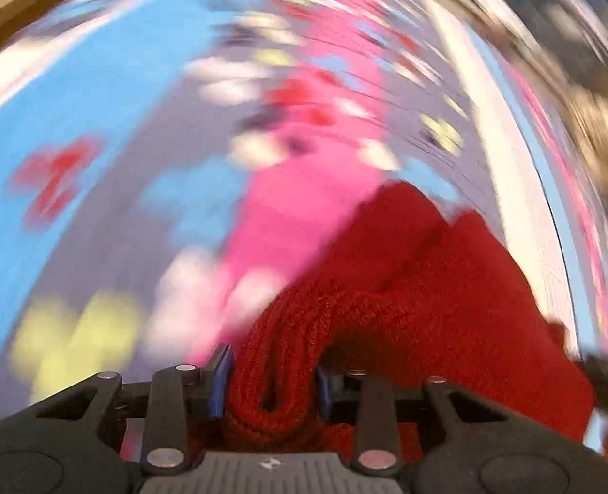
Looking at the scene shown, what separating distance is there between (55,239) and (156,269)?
0.065 meters

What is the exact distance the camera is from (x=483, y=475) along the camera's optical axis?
0.164 feet

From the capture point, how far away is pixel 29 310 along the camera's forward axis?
149 mm

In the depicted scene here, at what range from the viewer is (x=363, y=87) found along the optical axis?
0.416m

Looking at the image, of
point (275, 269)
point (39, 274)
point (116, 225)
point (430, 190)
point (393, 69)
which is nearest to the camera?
point (39, 274)

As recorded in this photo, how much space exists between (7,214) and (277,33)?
1.207 feet

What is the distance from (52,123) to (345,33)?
446mm

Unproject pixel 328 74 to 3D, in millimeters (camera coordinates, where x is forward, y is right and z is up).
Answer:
(395, 32, 205)

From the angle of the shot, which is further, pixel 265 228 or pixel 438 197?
pixel 438 197

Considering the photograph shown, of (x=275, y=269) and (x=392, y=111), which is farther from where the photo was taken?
(x=392, y=111)

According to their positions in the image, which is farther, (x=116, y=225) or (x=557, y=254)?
(x=557, y=254)

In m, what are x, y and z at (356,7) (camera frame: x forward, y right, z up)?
(0.579, 0.109, 0.462)

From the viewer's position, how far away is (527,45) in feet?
5.139

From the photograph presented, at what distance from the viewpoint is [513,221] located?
1.492ft

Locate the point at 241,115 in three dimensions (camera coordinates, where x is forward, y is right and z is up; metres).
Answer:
(0.292, -0.052, 0.114)

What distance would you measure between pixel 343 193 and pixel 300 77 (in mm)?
157

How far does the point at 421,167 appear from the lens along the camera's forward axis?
1.270ft

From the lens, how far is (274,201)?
0.866ft

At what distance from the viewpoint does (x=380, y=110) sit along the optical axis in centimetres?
40.5

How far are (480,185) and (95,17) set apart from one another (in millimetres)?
505

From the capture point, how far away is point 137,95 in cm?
24.9

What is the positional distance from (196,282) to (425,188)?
0.878 ft

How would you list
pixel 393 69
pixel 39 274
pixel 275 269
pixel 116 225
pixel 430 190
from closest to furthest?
pixel 39 274 → pixel 116 225 → pixel 275 269 → pixel 430 190 → pixel 393 69
